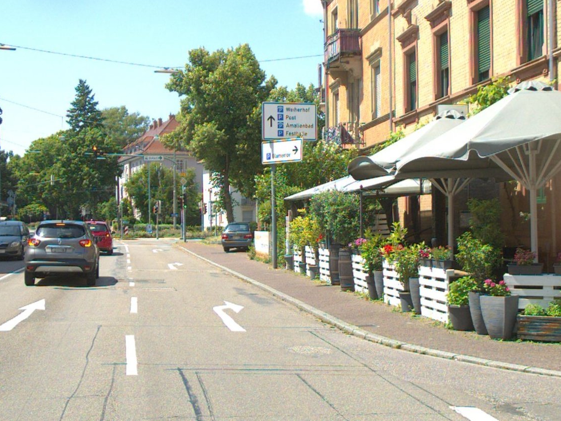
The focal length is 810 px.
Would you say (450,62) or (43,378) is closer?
(43,378)

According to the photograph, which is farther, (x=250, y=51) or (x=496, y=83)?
(x=250, y=51)

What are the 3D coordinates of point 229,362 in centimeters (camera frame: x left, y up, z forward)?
(58, -163, 907)

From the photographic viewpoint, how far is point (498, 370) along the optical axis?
9.11 meters

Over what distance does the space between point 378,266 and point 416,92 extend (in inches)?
373

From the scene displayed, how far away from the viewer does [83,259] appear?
771 inches

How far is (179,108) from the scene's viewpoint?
5173cm

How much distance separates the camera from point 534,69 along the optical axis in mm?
17461

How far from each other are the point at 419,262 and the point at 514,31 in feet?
22.9

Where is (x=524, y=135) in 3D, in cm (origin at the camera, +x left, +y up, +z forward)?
(-334, 97, 1120)

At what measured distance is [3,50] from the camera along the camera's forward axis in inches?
1541

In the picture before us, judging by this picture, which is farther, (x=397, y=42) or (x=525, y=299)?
(x=397, y=42)

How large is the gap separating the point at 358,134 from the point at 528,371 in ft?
75.7

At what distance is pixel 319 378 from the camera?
8245 mm

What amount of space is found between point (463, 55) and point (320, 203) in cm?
544

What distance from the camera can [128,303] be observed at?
15.8 m

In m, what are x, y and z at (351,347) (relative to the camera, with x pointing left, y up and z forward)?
(-0.93, -1.71, 10.65)

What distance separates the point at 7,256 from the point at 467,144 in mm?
25724

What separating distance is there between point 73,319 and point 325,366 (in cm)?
566

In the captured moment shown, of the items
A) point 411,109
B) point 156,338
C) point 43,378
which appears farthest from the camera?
point 411,109

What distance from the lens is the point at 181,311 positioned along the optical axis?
14.4 metres

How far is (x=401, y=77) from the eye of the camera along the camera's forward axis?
26.2 meters

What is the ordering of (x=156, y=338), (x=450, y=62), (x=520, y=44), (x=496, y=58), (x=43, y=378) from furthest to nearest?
(x=450, y=62) → (x=496, y=58) → (x=520, y=44) → (x=156, y=338) → (x=43, y=378)
